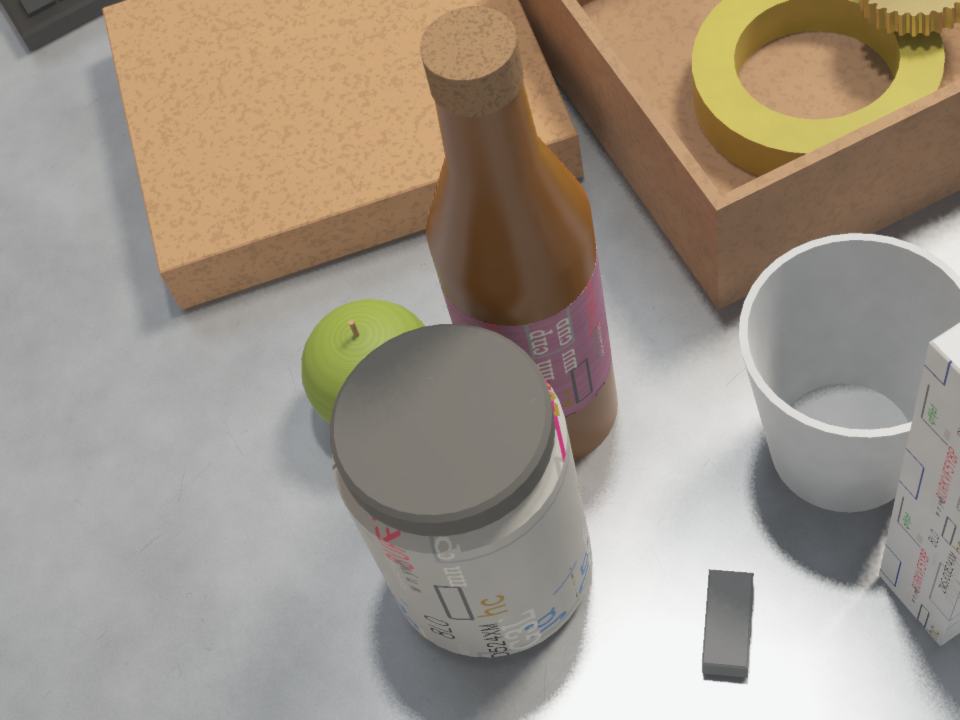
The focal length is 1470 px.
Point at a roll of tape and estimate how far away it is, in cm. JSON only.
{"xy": [768, 129], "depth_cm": 67.0}
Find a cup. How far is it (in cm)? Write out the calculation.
Position in the image: (844, 361)
Edge pixels: (788, 485), (880, 235)
Size in pixels = √((880 − 788)² + (485 − 235)²) = 266 px
Actual size ≈ 10.9 cm
Distance = focal length × actual size ÷ size in pixels = 1470 × 10.9 ÷ 266 = 60.2 cm
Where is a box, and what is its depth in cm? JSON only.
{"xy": [290, 129], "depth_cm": 70.5}
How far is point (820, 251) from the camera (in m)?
0.561
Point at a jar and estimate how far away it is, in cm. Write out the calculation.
Position in the image: (463, 487)
Edge pixels: (365, 540), (568, 439)
Size in pixels = √((568 − 365)² + (540 − 439)²) = 227 px
Actual size ≈ 7.9 cm
Distance = focal length × actual size ÷ size in pixels = 1470 × 7.9 ÷ 227 = 51.2 cm
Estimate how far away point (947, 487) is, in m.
0.477
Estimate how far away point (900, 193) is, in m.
0.649
